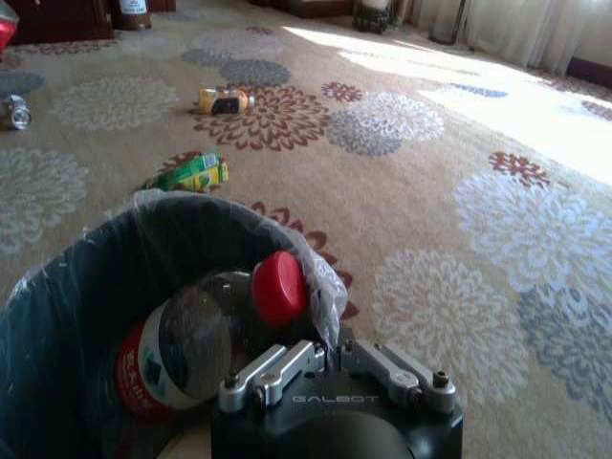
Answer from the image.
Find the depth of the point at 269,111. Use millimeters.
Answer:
1294 mm.
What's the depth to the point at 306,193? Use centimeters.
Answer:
93 cm.
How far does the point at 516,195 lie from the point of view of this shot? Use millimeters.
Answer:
1040 mm.
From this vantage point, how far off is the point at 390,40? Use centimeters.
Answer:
240 cm.
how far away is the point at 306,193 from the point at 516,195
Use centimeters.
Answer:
71 cm.
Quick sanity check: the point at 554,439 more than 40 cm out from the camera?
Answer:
Yep.
